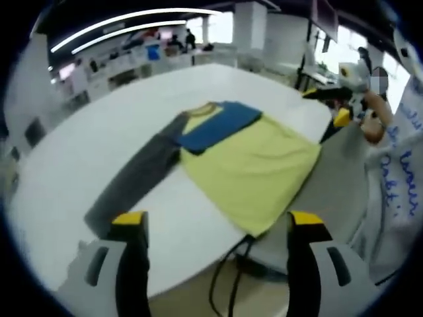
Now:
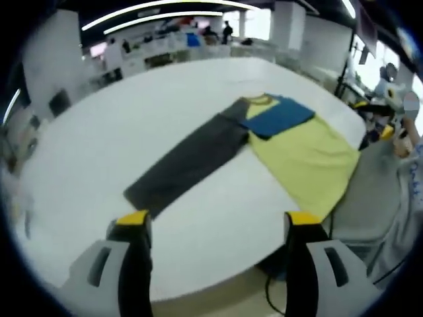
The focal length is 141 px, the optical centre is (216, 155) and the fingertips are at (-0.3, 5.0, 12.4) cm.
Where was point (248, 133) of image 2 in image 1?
[179, 150]
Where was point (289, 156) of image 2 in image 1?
[223, 169]
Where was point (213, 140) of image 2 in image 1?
[138, 168]
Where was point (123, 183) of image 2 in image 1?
[83, 209]
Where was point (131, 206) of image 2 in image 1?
[91, 230]
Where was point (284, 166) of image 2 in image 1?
[215, 180]
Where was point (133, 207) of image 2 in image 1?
[90, 230]
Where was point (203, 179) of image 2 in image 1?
[137, 203]
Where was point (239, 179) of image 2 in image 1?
[167, 200]
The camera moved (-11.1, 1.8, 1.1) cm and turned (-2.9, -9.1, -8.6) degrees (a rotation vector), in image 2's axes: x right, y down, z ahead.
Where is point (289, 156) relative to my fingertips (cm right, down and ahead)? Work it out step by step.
In image 1: (223, 169)
Lens distortion: too large to triangulate
Depth ≈ 30.0 cm
Right of the camera ≈ 17.3 cm
Down from the camera ≈ 0.4 cm
From the fingertips = (right, down, depth) - fingertips = (17.3, 0.4, 30.0) - (-0.3, 5.0, 12.4) = (17.6, -4.6, 17.6) cm
Is that point where the fingertips would close? no
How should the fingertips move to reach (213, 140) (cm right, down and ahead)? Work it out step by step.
In image 1: (138, 168)
Lens distortion: too large to triangulate
Depth ≈ 32.8 cm
Right of the camera ≈ -0.8 cm
Down from the camera ≈ -3.3 cm
From the fingertips = (right, down, depth) - fingertips = (-0.8, -3.3, 32.8) - (-0.3, 5.0, 12.4) = (-0.5, -8.3, 20.4) cm
Is that point where the fingertips would close? no
